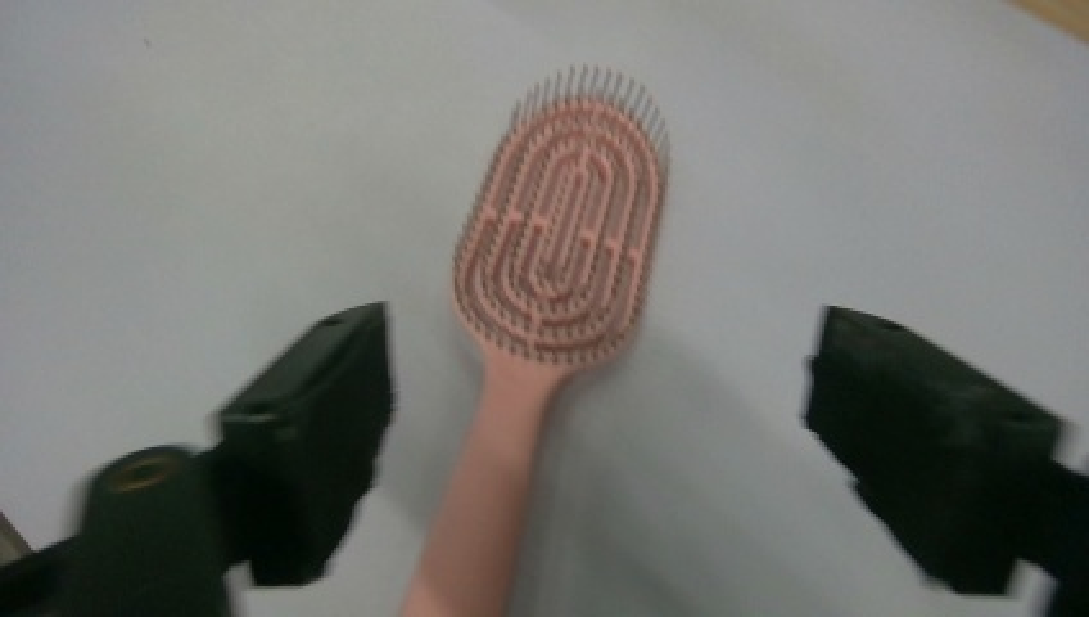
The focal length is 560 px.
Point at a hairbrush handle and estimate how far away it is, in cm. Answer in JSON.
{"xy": [458, 587], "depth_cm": 16.0}
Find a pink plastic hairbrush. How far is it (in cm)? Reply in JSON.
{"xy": [558, 237], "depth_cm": 22.1}
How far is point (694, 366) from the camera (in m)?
0.210
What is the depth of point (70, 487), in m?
0.171
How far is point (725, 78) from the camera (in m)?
0.275
